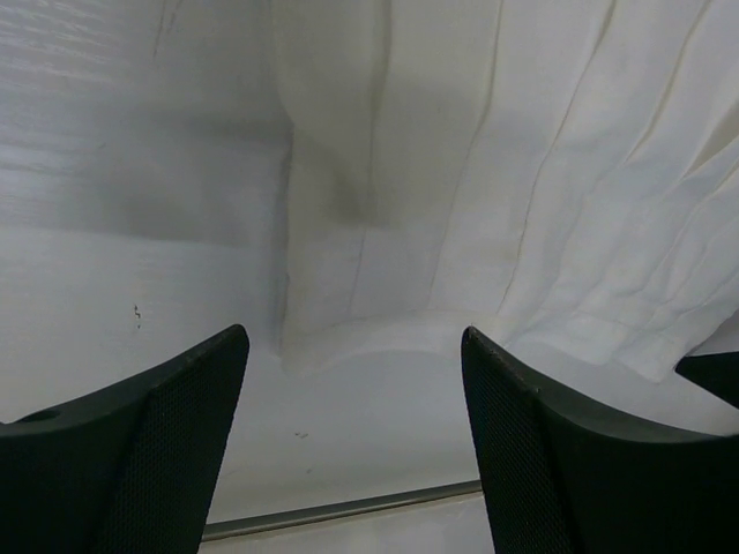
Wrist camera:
### In terms of distance to the camera, which is greater: the spot at pixel x=8, y=254 or the spot at pixel x=134, y=388?
[A] the spot at pixel x=134, y=388
[B] the spot at pixel x=8, y=254
[B] the spot at pixel x=8, y=254

### At what distance from the camera does the spot at pixel x=598, y=72 appear?
[A] 27.2 cm
[B] 17.4 cm
[B] 17.4 cm

### How far is it from the spot at pixel x=393, y=231 over to the spot at pixel x=598, y=72?
[A] 10.1 cm
[B] 16.5 cm
[A] 10.1 cm

